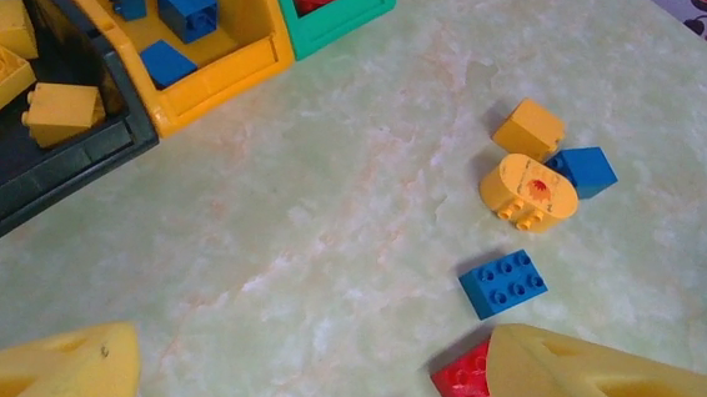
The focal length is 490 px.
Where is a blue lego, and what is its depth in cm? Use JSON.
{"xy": [504, 284], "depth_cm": 33.0}
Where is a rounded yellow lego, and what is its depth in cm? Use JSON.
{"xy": [529, 191], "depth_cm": 35.6}
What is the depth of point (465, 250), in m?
0.358
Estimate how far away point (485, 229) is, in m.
0.371
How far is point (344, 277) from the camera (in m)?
0.331
